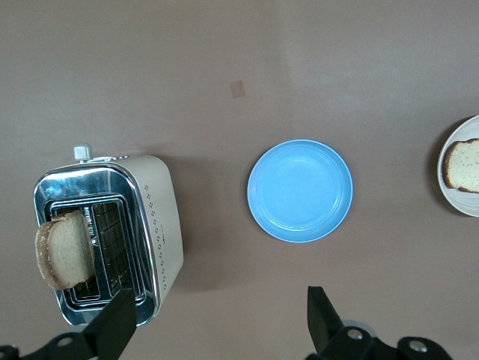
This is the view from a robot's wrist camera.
Input: whats the distance gripper tips -> the toaster at (162, 217)
Round it.
Output: 32 cm in a straight line.
